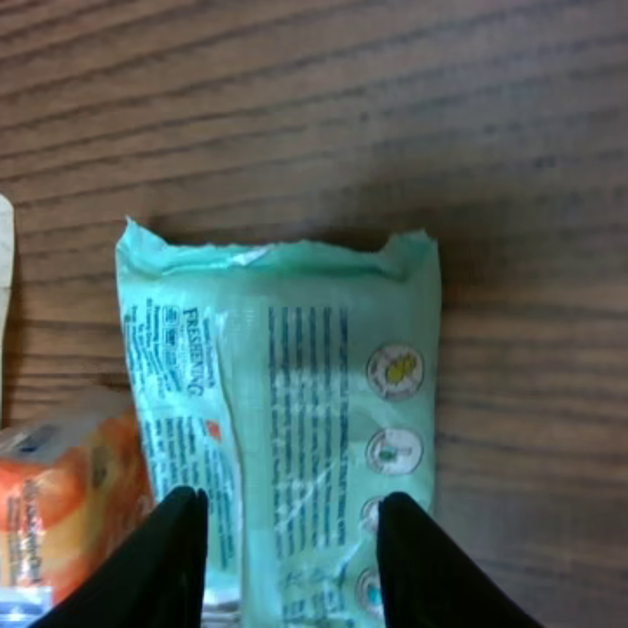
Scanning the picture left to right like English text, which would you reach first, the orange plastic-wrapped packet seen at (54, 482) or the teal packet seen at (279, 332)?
the orange plastic-wrapped packet
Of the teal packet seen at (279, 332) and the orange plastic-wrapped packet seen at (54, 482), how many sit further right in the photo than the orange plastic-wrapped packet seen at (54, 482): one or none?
one
